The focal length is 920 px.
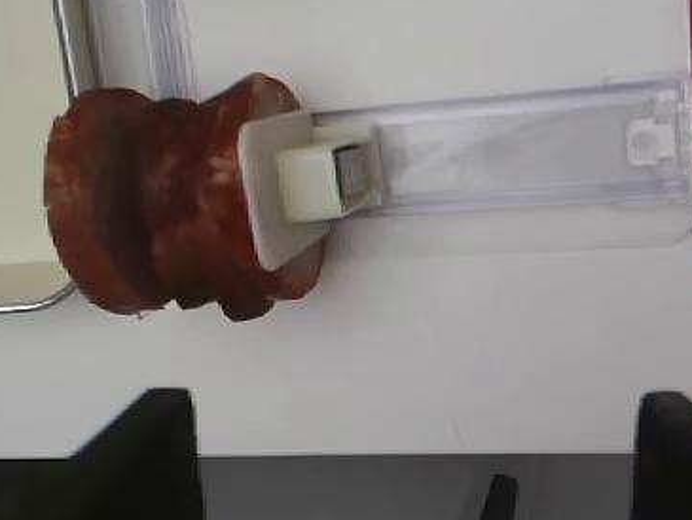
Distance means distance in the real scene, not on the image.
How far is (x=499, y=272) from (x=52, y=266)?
5.89 inches

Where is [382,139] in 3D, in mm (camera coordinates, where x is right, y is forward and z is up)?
(11, 281, 37)

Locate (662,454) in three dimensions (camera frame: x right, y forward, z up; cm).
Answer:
(3.6, 10.4, -2.2)

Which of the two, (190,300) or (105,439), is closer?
(105,439)

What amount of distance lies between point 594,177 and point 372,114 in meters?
0.070

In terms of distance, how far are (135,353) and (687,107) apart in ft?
0.645

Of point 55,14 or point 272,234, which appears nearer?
point 272,234

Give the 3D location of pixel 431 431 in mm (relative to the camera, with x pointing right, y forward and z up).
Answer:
(28, 301, -55)

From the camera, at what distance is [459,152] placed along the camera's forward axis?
276mm

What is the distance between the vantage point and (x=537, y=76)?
0.264 meters

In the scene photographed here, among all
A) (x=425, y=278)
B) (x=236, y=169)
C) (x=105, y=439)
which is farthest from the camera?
(x=425, y=278)

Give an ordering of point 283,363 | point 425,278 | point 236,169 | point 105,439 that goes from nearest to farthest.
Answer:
point 105,439, point 236,169, point 425,278, point 283,363

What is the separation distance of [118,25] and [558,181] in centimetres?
14.7

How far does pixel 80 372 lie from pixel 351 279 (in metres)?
0.105

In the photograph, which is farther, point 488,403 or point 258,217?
point 488,403

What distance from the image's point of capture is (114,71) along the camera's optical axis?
302 mm

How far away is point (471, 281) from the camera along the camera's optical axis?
285 mm

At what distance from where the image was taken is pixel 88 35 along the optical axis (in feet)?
0.957

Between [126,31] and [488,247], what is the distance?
134 mm

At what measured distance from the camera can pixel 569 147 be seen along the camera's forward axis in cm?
26.6

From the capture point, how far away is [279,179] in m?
0.243

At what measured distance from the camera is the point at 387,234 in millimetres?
289

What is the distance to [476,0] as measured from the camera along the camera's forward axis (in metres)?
0.264
